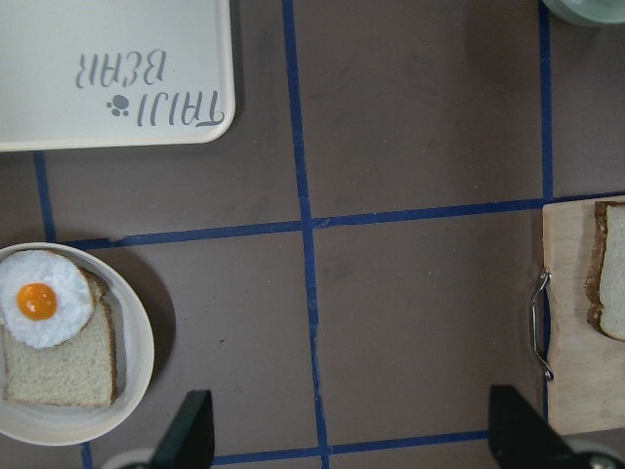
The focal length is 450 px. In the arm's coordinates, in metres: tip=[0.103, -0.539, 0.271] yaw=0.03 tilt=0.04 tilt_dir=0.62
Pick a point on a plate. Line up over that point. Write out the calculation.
Plate: at (51, 425)
Where the gripper would land: (316, 267)
Gap right in the image: about -0.271 m
Gap up in the image: about -0.151 m
Image right, in the arm's axes = (cos(yaw), sin(yaw)) = (cos(0.03), sin(0.03)) = (1.000, 0.030)
Image up, in the arm's axes = (-sin(yaw), cos(yaw)) = (-0.030, 1.000)
Move = gap right * image right + gap up * image up = -0.271 * (1.000, 0.030) + (-0.151) * (-0.030, 1.000) = (-0.266, -0.159) m
Goal = tip + move = (0.103, -0.539) + (-0.266, -0.159) = (-0.163, -0.698) m
Length of the move = sqrt((-0.266)^2 + (-0.159)^2) = 0.310 m
Lined up already (within 0.02 m)? 0.310 >= 0.02, so no
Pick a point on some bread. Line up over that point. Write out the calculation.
Bread: at (606, 273)
Where the gripper would land: (316, 267)
Gap right in the image: about 0.274 m
Gap up in the image: about -0.009 m
Image right, in the arm's axes = (cos(yaw), sin(yaw)) = (cos(0.03), sin(0.03)) = (1.000, 0.030)
Image up, in the arm's axes = (-sin(yaw), cos(yaw)) = (-0.030, 1.000)
Move = gap right * image right + gap up * image up = 0.274 * (1.000, 0.030) + (-0.009) * (-0.030, 1.000) = (0.274, -0.001) m
Goal = tip + move = (0.103, -0.539) + (0.274, -0.001) = (0.377, -0.540) m
Length of the move = sqrt(0.274^2 + (-0.001)^2) = 0.274 m
Lined up already (within 0.02 m)? 0.274 >= 0.02, so no
